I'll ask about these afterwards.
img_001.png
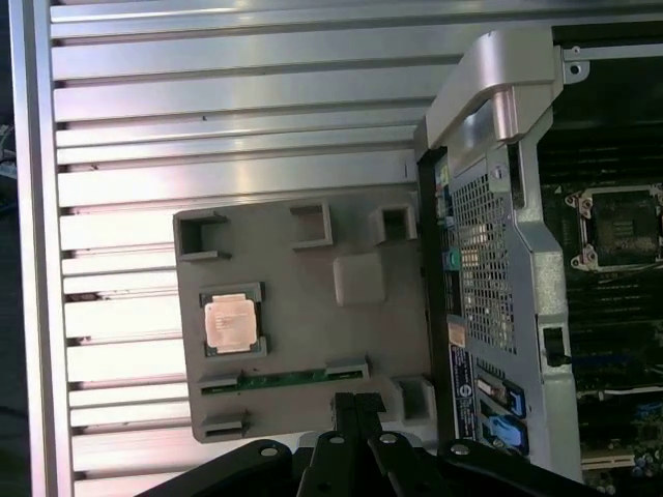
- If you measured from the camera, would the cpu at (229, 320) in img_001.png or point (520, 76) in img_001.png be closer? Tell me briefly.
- Closer: point (520, 76) in img_001.png
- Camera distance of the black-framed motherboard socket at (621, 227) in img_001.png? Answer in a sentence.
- I'd say 362 mm.
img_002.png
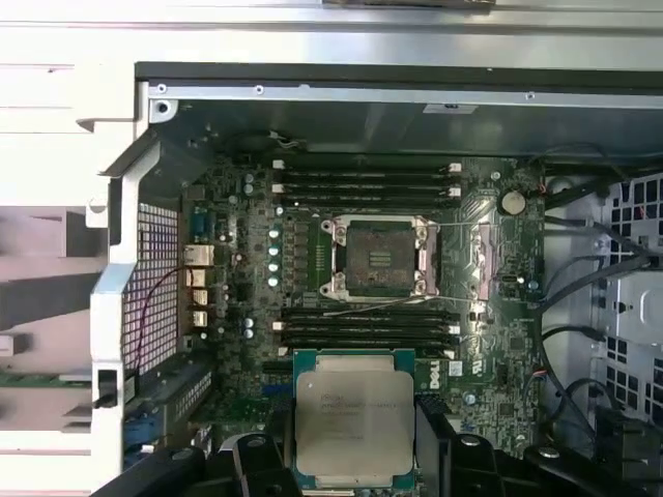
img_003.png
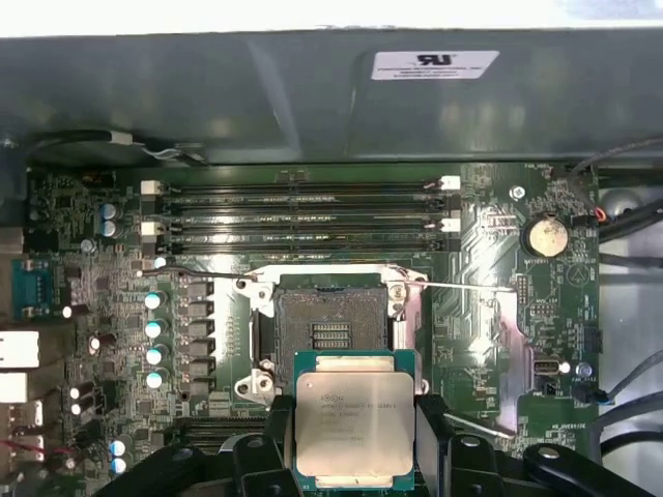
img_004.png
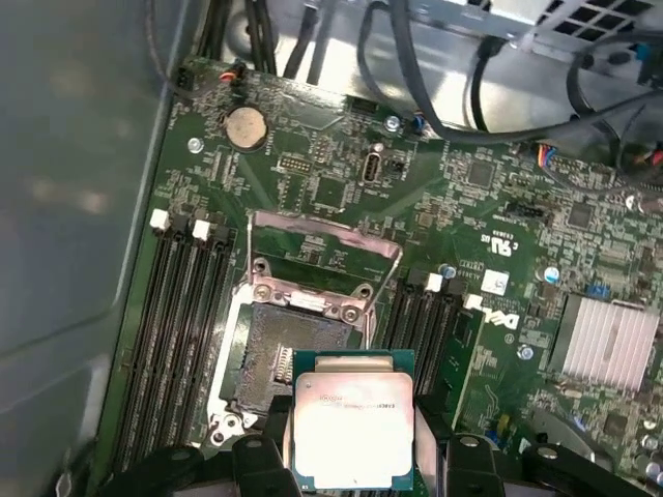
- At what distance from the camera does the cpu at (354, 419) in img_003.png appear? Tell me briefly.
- Approximately 148 mm.
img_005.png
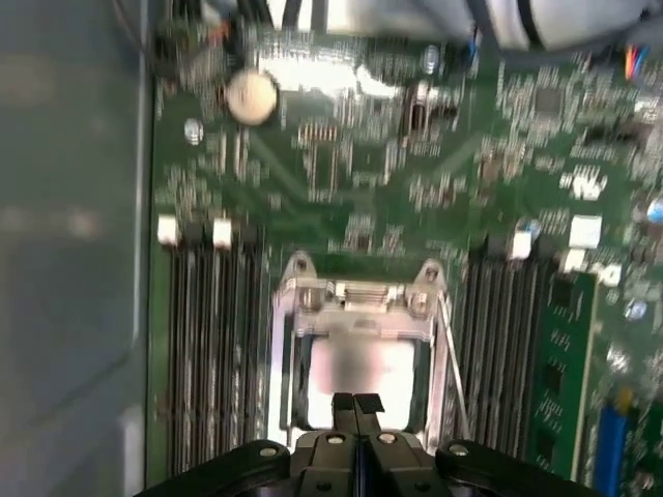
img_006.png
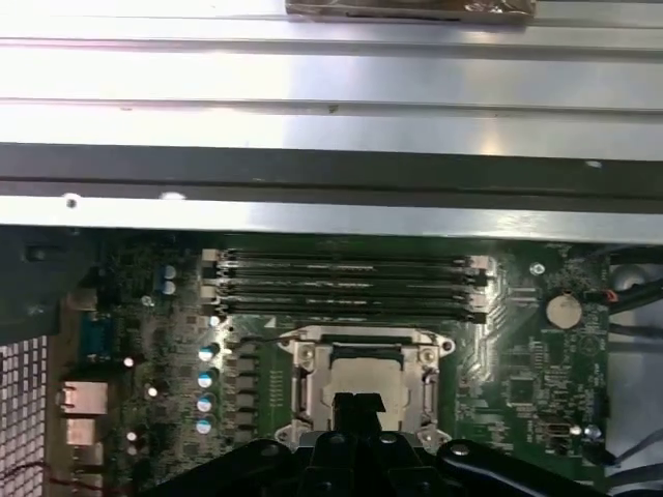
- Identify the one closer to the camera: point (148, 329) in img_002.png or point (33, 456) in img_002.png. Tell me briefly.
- Looks like point (148, 329) in img_002.png.
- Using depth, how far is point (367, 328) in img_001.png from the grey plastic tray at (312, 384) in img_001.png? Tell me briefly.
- Just about 70 mm.
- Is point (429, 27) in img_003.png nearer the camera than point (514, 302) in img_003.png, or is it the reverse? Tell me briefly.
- Point (429, 27) in img_003.png, I think.
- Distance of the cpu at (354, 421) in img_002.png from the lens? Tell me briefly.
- Around 149 mm.
